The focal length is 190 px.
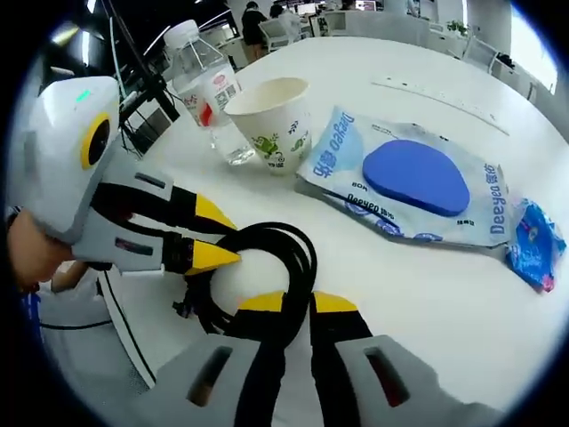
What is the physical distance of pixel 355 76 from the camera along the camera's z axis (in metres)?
0.29

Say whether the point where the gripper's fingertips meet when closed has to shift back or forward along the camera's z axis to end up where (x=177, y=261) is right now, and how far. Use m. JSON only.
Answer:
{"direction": "back", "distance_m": 0.026}

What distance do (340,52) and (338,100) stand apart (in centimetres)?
35.8

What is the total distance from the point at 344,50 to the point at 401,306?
65.3cm

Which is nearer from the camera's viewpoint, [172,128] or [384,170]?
[384,170]

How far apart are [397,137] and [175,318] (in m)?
0.30

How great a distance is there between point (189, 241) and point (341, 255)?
111mm

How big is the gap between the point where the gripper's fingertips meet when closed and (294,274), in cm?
1.3

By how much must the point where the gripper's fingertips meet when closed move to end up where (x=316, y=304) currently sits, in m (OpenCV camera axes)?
(0.000, -0.005, -0.041)

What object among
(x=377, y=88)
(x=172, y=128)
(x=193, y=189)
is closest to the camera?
(x=193, y=189)

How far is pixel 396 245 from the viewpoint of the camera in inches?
5.01

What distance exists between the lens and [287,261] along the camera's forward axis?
0.14 metres

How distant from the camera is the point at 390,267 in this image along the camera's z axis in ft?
0.40

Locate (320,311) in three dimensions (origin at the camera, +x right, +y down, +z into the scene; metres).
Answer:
(0.012, 0.050, 0.079)

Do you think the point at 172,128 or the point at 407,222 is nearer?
the point at 407,222

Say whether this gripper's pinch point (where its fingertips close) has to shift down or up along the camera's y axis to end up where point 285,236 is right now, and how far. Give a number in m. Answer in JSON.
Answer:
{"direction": "up", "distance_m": 0.032}

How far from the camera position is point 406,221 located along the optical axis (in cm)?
12.9

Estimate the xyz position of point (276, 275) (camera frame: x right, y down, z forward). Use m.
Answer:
(-0.014, 0.053, 0.139)

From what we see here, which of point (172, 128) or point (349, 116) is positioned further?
point (172, 128)

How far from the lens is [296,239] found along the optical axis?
0.15m

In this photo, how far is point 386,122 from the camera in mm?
179

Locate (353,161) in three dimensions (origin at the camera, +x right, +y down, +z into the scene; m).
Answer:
(0.056, -0.044, 0.170)

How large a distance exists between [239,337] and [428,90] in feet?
1.37

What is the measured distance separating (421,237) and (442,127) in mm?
177

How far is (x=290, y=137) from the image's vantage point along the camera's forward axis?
0.15 metres

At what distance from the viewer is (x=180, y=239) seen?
0.11m

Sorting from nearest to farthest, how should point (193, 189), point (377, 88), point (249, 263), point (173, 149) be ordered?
1. point (249, 263)
2. point (193, 189)
3. point (377, 88)
4. point (173, 149)
